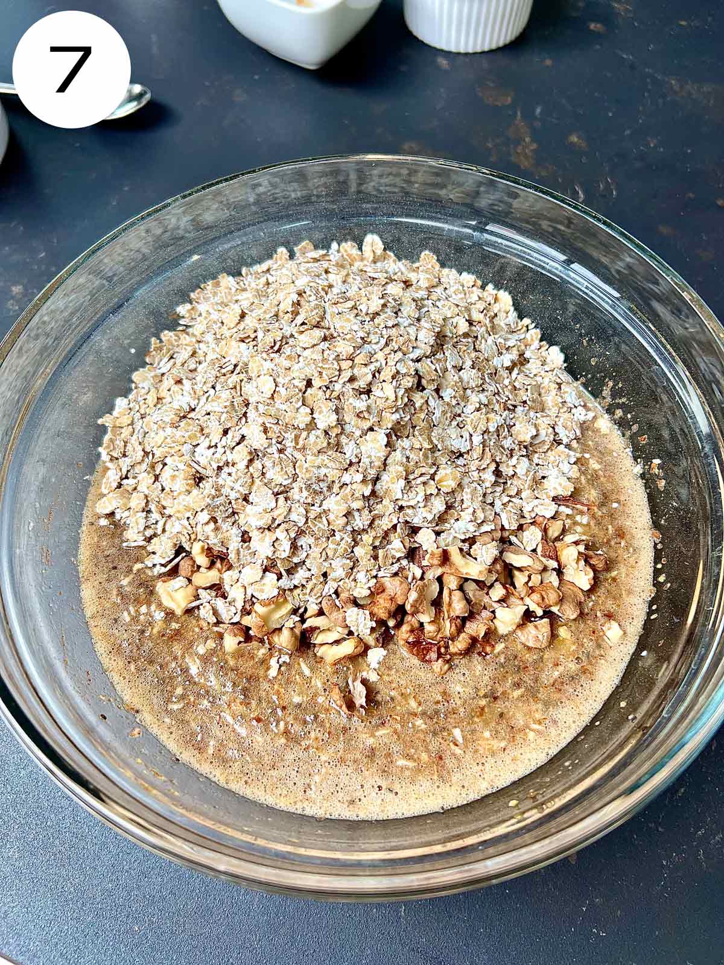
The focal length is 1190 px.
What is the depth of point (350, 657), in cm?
41.5
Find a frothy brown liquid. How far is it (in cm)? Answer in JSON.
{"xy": [408, 698], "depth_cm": 41.3}
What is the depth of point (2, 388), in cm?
44.4
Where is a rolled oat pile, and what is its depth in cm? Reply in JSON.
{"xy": [336, 439], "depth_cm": 40.4}
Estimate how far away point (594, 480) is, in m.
0.44
